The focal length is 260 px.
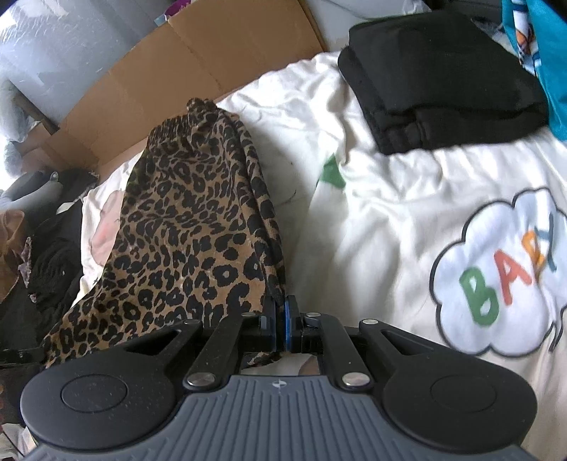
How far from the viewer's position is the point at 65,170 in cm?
65.4

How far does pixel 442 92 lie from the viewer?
201 mm

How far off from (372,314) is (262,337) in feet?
0.408

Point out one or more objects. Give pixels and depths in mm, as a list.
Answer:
- leopard-print garment [191, 220]: 298 mm

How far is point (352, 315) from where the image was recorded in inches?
7.57

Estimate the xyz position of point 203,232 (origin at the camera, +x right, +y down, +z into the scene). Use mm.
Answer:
(-83, -9, 273)

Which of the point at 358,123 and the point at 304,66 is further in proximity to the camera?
the point at 304,66

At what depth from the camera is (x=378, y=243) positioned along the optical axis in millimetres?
209

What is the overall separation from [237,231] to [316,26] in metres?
0.404

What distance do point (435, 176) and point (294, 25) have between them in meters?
0.371

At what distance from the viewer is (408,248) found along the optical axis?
0.648ft

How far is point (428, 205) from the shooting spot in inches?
7.78

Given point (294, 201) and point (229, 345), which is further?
point (294, 201)

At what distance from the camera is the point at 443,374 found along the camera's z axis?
54mm

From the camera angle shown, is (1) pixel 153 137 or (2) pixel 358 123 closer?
(2) pixel 358 123

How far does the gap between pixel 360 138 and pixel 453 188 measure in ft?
0.379

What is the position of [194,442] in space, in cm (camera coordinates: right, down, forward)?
(-1.6, 3.7, 3.6)

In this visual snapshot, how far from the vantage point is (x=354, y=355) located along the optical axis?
6.8 centimetres
